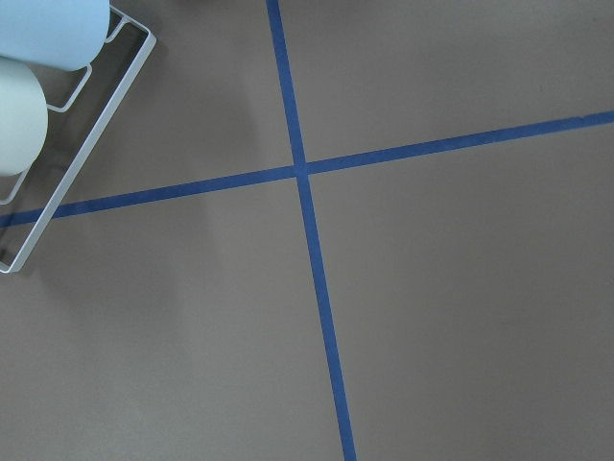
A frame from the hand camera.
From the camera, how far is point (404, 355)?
371 millimeters
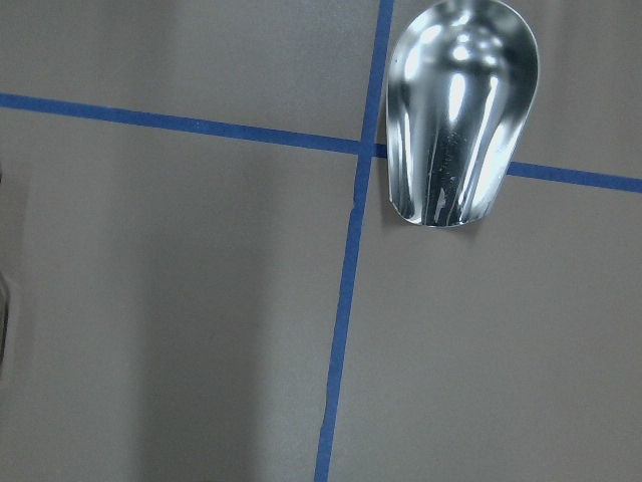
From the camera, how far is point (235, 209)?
336 millimeters
